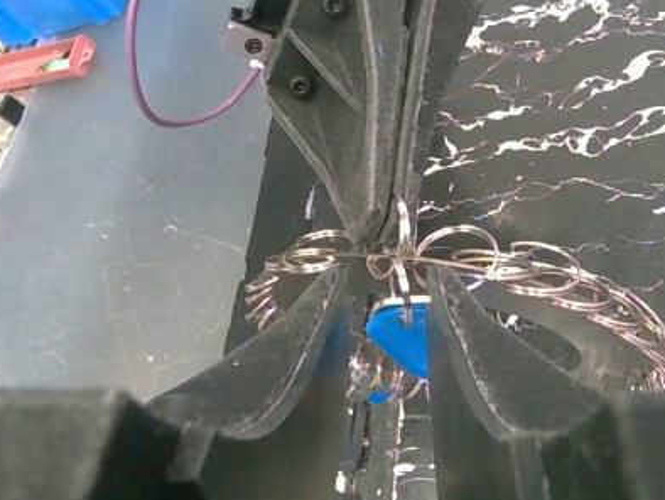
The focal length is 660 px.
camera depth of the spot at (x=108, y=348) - 601 mm.
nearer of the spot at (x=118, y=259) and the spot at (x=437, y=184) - The spot at (x=437, y=184).
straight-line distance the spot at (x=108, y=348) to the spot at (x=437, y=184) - 319 mm.
